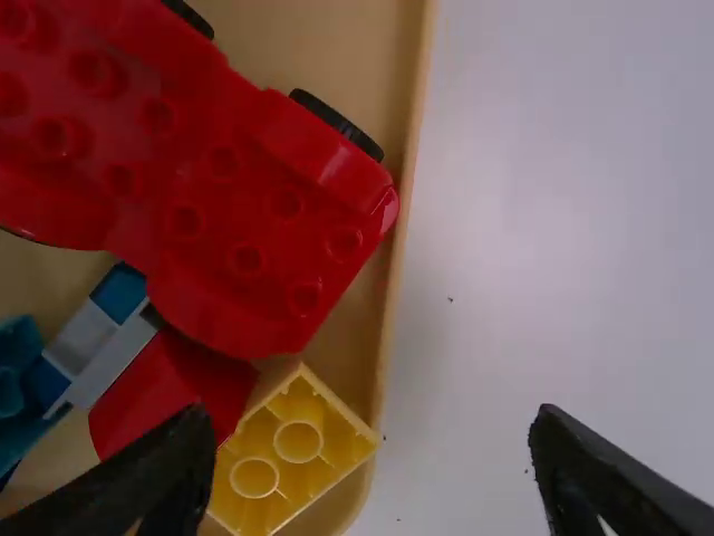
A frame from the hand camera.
From the jaws, how far left or right is the tray at 404,206?
Answer: right by 0.4 inches
From the jaws, how far left or right is the yellow brick at 292,448?
Answer: left by 0.8 inches
Along the tool's up/down axis, how far is the tray at 404,206 from the gripper's pointing line?
Answer: up by 1.5 inches
In gripper-forward terms, how far away is the tray at 404,206 from the tips?
Answer: 1.6 inches
